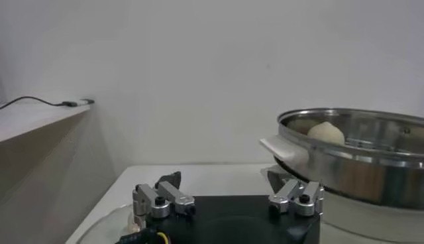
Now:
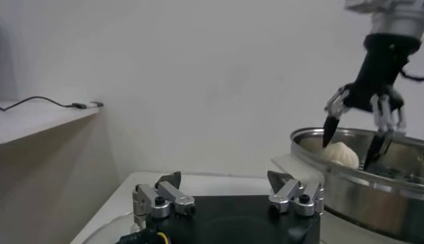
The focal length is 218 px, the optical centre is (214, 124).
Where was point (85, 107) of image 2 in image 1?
[76, 104]
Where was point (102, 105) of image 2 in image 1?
[93, 102]
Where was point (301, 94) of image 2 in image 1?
[288, 79]
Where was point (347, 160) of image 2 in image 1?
[332, 137]
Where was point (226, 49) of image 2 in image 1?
[212, 38]
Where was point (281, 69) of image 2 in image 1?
[268, 55]
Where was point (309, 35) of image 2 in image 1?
[293, 19]
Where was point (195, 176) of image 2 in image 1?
[190, 166]
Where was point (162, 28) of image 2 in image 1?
[147, 20]
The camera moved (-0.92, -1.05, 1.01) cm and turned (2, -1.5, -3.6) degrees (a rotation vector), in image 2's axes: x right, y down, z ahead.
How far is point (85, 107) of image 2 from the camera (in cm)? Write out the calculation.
Match in image 1: (76, 104)
Lens distortion: small
With the camera's turn undone = (76, 104) rotated by (-2, 1.5, 3.6) degrees = (86, 104)
Parallax in y = 104 - 107 = -3 px, too small to triangulate
Estimated depth ≈ 61.5 cm
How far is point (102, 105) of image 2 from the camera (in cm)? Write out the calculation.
Match in image 1: (93, 102)
Lens distortion: small
With the camera's turn undone = (93, 102) rotated by (-2, 1.5, 3.6) degrees = (102, 103)
Parallax in y = 103 - 105 = -2 px, too small to triangulate
Estimated depth ≈ 67.3 cm
